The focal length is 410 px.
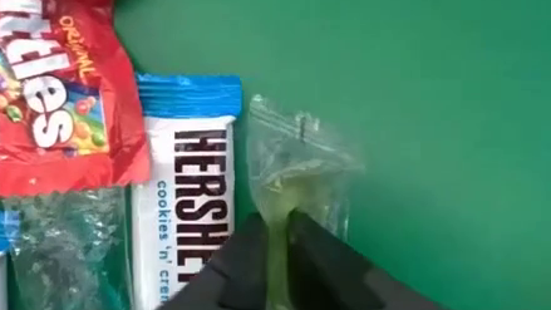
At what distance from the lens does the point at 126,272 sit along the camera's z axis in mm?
109

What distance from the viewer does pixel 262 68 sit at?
0.118 metres

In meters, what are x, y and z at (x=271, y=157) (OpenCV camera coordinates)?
(-0.001, 0.001, 0.117)

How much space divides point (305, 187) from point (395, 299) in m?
0.057

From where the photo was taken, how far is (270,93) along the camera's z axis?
4.64 inches

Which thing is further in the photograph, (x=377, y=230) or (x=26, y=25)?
(x=377, y=230)

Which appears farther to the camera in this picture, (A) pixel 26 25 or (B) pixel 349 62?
(B) pixel 349 62

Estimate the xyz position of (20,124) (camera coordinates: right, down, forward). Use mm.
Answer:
(-66, -8, 99)

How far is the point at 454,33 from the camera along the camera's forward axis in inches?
4.80

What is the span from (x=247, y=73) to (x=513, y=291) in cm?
10.0

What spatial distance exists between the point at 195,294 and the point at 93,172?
54 millimetres

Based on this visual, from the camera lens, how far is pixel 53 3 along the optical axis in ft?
0.333

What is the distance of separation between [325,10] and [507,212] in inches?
3.08

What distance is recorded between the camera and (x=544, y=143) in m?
0.124

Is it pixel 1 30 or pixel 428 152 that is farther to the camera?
pixel 428 152

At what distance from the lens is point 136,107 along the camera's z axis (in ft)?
0.345

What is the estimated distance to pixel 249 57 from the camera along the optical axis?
0.385 feet

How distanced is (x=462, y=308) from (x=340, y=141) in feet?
0.198

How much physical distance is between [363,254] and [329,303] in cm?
5.3

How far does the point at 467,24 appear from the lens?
12.2 cm

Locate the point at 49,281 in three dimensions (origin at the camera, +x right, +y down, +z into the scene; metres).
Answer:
(-0.064, 0.036, 0.108)
